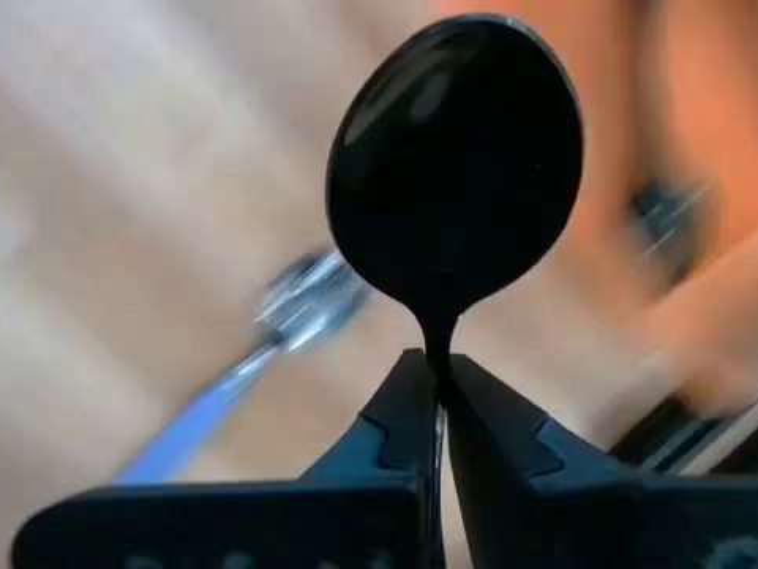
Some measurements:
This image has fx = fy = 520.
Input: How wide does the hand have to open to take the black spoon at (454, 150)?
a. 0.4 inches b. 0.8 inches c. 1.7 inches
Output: c. 1.7 inches
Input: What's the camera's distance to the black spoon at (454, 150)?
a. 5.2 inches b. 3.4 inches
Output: b. 3.4 inches
